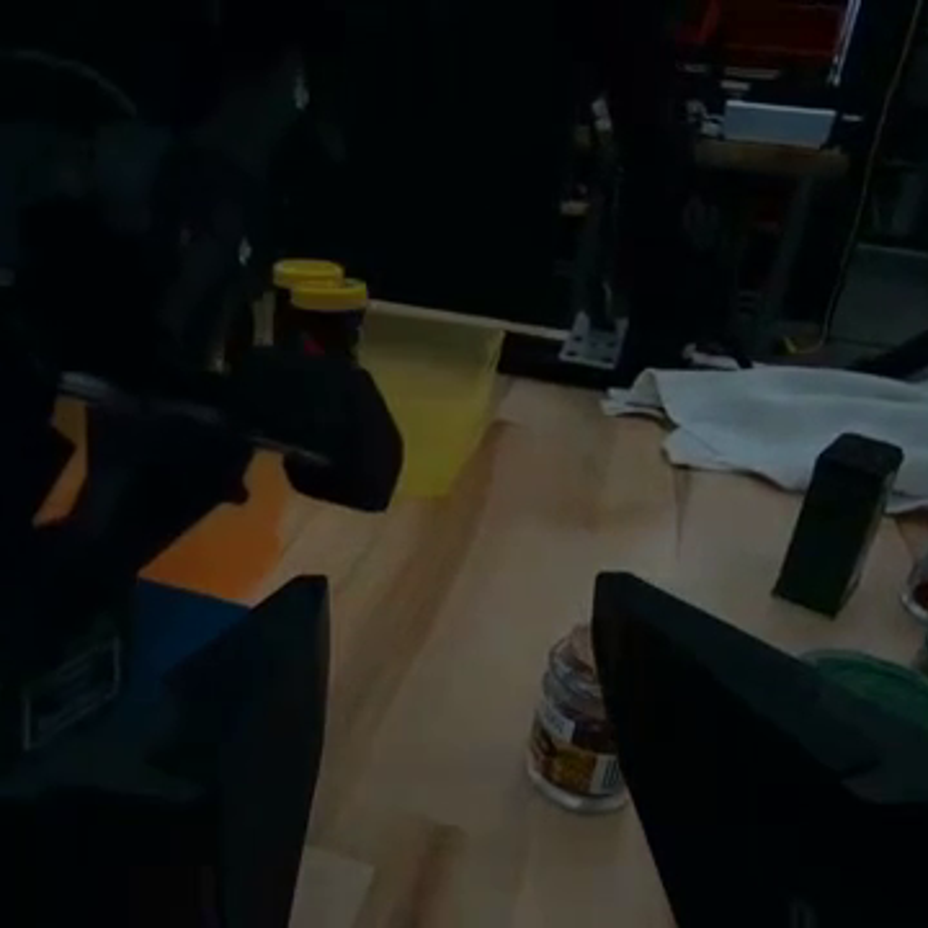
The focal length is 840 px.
the held black box at (42, 689) side relative to gripper (left/right) = left
gripper approach distance the held black box at (42, 689) = 4.5 inches
Tool tip up/down in camera frame to the held black box at (42, 689) = down
